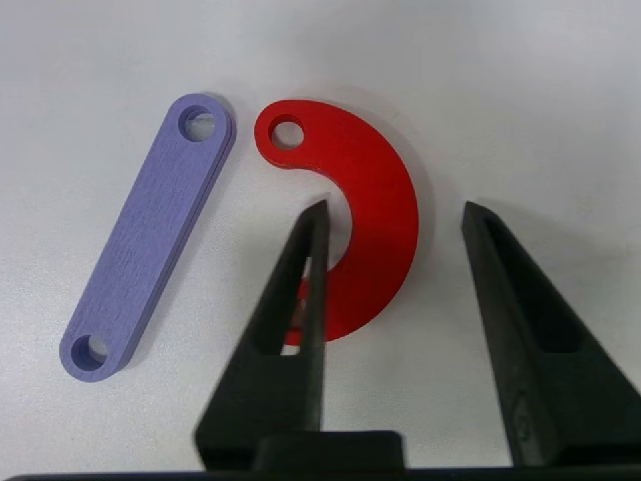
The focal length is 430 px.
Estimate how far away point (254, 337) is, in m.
0.08
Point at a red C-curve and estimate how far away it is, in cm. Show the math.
Pixel: (344, 151)
Opposite edges: (311, 101), (385, 306)
Apparent size = sqrt((385 - 311)^2 + (306 - 101)^2) = 218 px
Real size: about 6.1 cm
Distance from the camera = focal length * real size / apparent size = 430 * 6.1 / 218 = 12.0 cm
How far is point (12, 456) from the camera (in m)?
0.13
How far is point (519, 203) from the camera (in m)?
0.13
